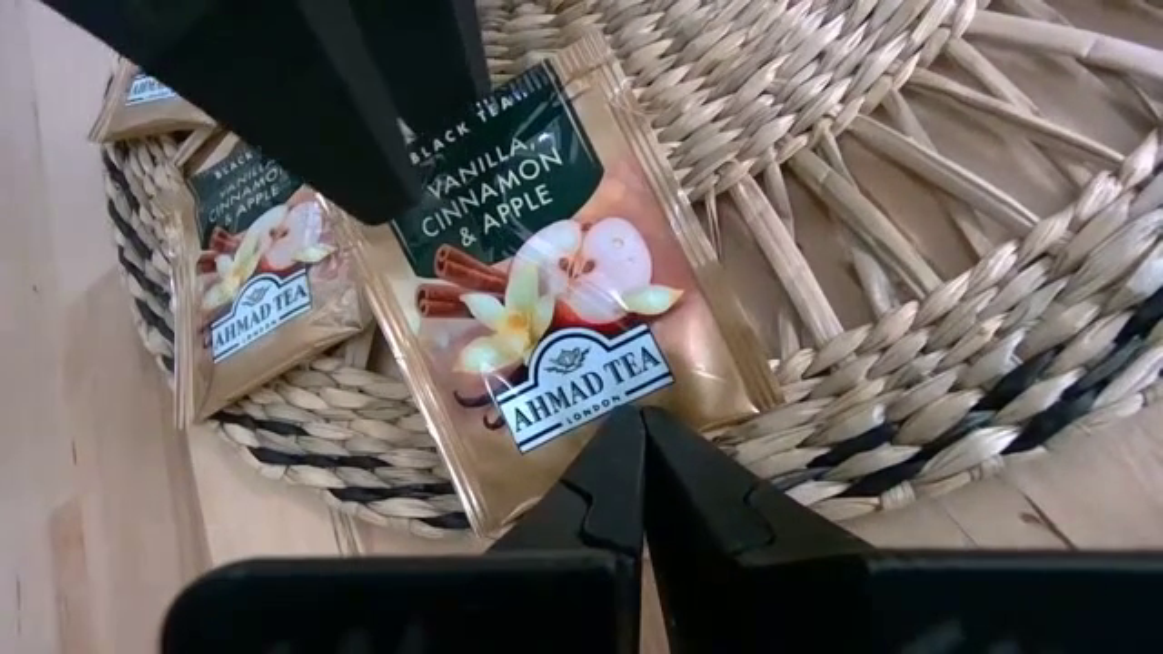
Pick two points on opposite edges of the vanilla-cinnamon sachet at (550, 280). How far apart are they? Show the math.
Actual size ≈ 6.3 cm
Opposite edges: (397, 353), (693, 214)
Size in the image = sqrt((693 - 397)^2 + (353 - 214)^2) = 327 px
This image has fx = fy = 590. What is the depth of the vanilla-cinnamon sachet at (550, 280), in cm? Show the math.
Depth = focal length * actual size / size in the image = 590 * 6.3 / 327 = 11.4 cm
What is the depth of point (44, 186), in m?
0.201
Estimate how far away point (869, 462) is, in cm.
9.2
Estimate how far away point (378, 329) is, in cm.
13.5
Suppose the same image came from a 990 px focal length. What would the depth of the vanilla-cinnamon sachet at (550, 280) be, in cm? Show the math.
Depth = focal length * actual size / size in the image = 990 * 6.3 / 327 = 19.1 cm
